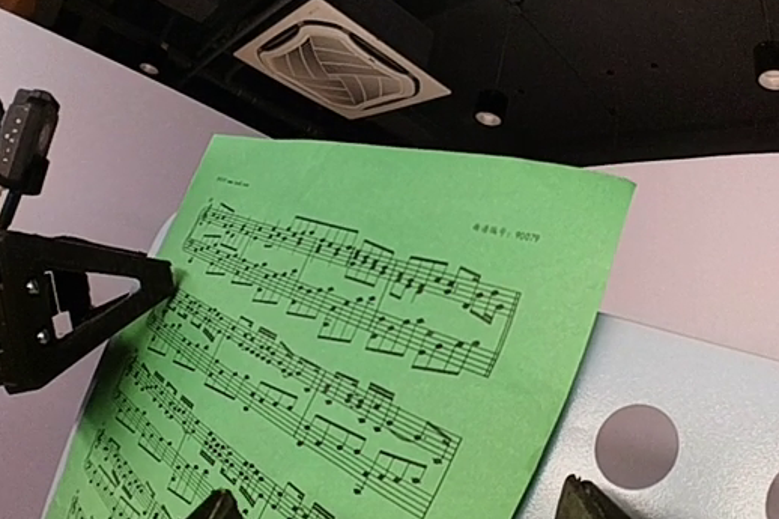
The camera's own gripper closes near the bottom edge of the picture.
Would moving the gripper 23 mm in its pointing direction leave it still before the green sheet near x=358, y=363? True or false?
true
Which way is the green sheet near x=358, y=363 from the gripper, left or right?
left
